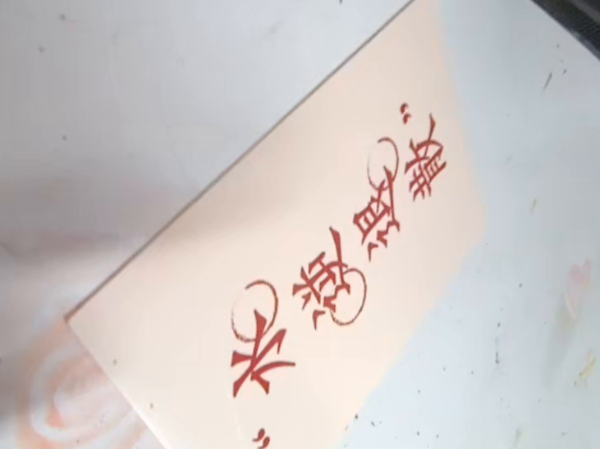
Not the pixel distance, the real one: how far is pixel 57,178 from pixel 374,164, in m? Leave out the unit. 0.095
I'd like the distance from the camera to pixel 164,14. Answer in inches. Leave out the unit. 4.4
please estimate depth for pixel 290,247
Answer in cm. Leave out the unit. 14.8
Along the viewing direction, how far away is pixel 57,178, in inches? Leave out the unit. 4.0
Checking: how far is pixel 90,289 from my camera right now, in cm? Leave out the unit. 11.0
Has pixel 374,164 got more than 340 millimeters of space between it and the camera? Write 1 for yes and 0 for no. 0
